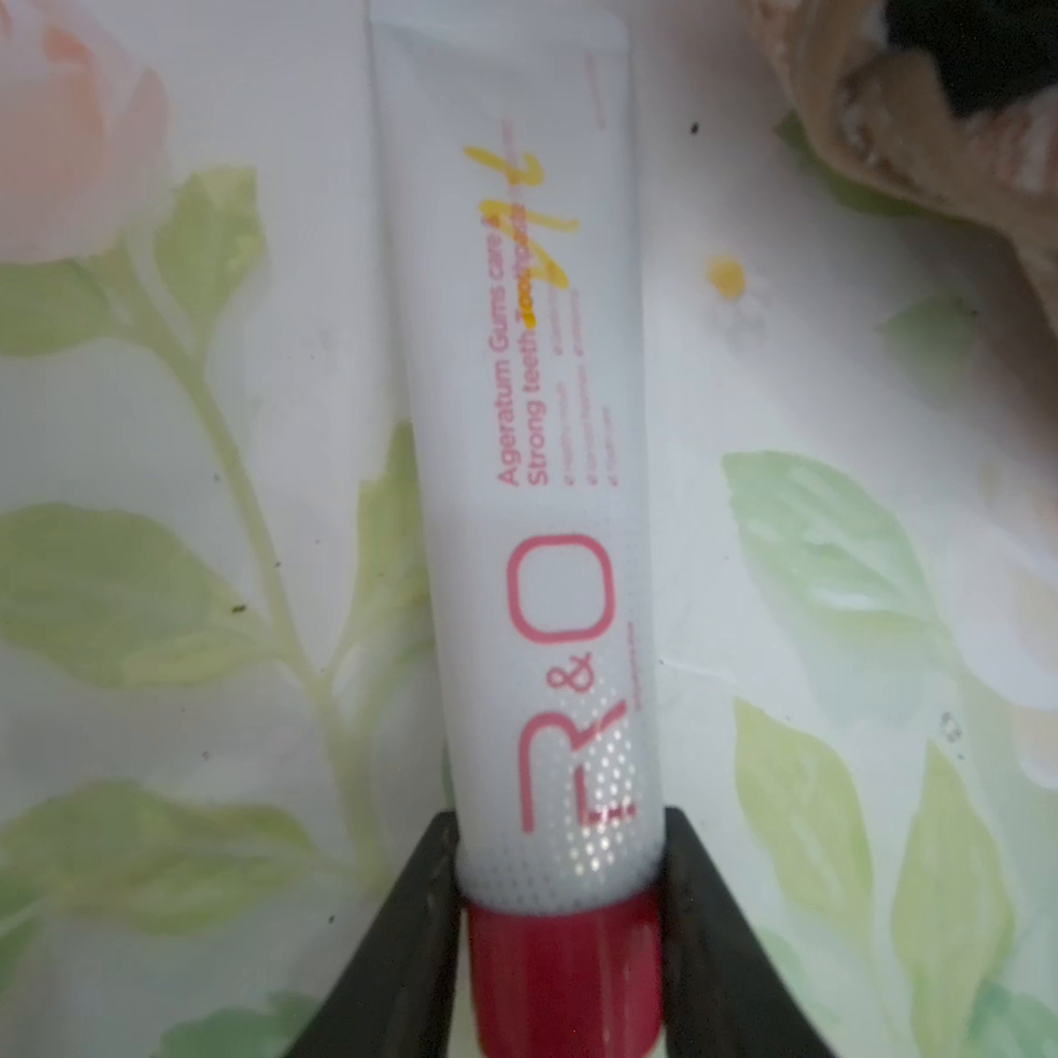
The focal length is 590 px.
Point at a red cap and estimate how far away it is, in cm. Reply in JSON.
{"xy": [567, 979], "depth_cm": 7.6}
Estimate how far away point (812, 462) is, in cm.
11.6
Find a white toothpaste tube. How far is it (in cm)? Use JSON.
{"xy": [502, 82], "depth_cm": 9.9}
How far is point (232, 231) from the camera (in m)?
0.102
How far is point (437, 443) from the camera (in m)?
0.090
